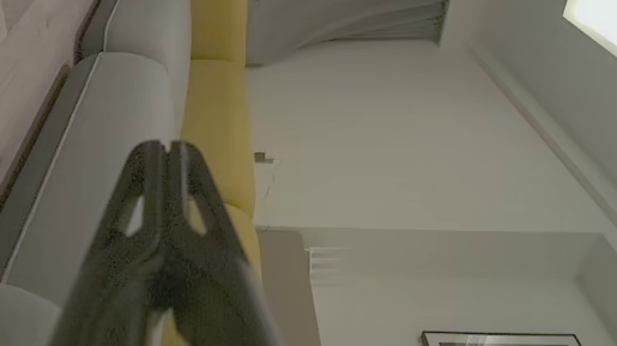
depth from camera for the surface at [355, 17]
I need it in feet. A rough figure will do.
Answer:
13
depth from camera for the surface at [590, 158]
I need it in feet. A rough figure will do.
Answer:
11
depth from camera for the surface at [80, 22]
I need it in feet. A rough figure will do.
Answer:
7
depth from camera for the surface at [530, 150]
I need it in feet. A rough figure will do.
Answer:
11
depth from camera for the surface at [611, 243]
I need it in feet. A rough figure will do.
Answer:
9
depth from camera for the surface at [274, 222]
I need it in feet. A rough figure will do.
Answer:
9
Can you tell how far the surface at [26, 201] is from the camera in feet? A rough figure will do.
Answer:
4
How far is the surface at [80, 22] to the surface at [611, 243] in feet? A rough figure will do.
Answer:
8
